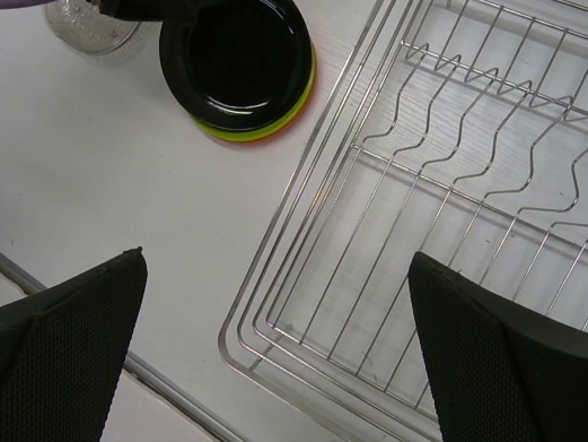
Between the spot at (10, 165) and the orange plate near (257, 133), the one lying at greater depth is the spot at (10, 165).
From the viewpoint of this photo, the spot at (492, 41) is 415 mm away.
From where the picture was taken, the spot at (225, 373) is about 476 mm away.
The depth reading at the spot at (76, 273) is 525 mm.
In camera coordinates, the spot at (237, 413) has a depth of 472 mm.
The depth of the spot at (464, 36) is 421 mm.
